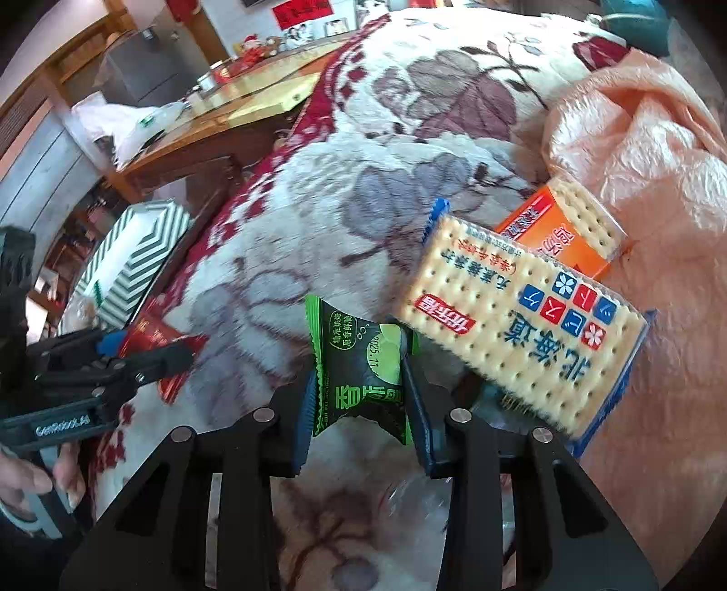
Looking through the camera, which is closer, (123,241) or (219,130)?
(123,241)

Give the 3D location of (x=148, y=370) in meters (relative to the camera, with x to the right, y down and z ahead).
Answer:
(-0.114, 0.039, 0.116)

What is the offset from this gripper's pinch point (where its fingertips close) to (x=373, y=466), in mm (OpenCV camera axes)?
(5, 43, -14)

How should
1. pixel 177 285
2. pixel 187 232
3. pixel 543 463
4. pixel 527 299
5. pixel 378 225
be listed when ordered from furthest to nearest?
pixel 187 232
pixel 177 285
pixel 378 225
pixel 527 299
pixel 543 463

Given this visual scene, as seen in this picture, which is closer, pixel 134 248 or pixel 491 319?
pixel 491 319

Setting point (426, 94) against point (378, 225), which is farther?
point (426, 94)

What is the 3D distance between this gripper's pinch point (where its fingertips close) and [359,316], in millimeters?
40

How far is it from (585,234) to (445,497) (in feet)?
0.455

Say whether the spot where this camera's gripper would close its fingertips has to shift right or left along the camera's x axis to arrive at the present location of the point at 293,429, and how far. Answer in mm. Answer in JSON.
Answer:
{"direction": "left", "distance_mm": 20}

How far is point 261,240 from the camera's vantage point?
8.51 inches

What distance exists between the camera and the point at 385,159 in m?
0.229

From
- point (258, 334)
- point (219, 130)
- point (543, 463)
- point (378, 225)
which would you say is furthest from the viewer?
point (219, 130)

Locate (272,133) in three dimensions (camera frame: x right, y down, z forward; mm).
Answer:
(-182, -342, 492)

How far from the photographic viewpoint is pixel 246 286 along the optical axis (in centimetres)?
19.5

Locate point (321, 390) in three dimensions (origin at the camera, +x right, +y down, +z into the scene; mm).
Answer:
(-16, 37, 108)

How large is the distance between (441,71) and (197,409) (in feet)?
1.290

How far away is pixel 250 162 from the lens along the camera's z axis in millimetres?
610

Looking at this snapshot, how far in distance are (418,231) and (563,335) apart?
0.120 meters

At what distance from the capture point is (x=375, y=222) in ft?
0.637

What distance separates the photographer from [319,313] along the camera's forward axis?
0.123 m

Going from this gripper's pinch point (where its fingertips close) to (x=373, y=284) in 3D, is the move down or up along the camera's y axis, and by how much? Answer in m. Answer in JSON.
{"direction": "up", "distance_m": 0.045}

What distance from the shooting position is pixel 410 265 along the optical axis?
0.558 feet

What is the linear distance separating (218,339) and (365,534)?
0.151 meters

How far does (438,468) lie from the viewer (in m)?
0.064

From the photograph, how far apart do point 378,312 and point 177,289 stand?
200 mm

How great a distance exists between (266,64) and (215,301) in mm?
1392

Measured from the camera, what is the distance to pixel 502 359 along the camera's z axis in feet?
0.326
